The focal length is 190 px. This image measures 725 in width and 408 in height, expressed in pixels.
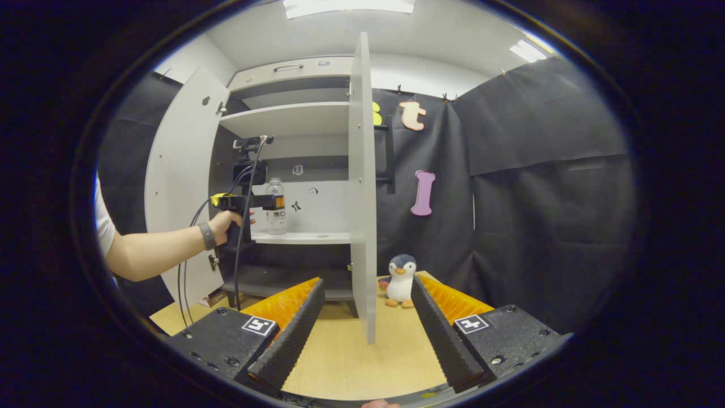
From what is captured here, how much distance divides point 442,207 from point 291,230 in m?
0.908

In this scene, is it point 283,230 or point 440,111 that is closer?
point 283,230

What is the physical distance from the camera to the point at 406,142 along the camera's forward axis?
1.061 metres

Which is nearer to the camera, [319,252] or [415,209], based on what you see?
[319,252]

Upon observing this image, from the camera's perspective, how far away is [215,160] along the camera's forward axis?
0.459 meters

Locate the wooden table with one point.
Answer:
(351, 362)

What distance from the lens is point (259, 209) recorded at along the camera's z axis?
753 millimetres

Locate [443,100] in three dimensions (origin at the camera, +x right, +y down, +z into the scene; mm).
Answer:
(624, -951, 1062)

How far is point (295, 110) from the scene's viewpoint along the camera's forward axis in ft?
1.611

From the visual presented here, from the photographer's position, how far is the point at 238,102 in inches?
19.79

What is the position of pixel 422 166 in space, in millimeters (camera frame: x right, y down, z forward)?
(376, -301, 1071)

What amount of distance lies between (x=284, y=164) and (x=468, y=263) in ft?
4.471

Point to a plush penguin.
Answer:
(401, 281)

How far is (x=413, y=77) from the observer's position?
3.670 ft

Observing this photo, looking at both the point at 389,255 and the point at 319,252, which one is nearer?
the point at 319,252

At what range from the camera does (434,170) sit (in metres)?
1.075

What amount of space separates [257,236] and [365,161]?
0.510 m

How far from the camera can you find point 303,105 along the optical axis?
46.8 centimetres

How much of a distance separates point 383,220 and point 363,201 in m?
0.867
